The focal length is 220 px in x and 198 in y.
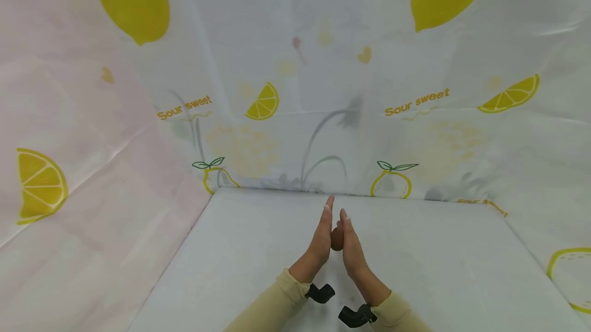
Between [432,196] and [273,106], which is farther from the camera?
[432,196]

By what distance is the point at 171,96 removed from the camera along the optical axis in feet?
1.861

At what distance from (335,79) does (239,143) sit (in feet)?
1.117

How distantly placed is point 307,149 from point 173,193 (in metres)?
0.412

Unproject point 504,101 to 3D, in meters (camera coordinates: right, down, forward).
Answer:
(0.487, -0.173, 0.521)

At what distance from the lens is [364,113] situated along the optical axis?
0.563m

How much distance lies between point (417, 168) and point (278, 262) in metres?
0.514

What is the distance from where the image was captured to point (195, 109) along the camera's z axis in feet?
1.963

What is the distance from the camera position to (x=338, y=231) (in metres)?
0.497

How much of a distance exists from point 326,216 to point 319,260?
97mm

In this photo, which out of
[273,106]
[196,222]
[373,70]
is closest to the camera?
[373,70]

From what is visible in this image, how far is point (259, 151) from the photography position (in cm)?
66.3

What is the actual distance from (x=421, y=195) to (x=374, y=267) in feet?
1.090

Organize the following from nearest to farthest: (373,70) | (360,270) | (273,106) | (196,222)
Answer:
(360,270) < (373,70) < (273,106) < (196,222)

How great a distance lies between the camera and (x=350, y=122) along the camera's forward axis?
582mm

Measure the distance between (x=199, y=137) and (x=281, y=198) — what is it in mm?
359

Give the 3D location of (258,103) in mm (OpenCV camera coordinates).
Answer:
(-108, -179, 555)

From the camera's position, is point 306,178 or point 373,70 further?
point 306,178

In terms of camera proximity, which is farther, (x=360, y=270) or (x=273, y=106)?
(x=273, y=106)

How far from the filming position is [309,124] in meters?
0.591

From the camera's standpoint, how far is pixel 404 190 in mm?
736

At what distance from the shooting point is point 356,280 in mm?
419

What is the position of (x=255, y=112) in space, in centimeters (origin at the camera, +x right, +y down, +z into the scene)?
(-12.1, -15.7, 57.5)
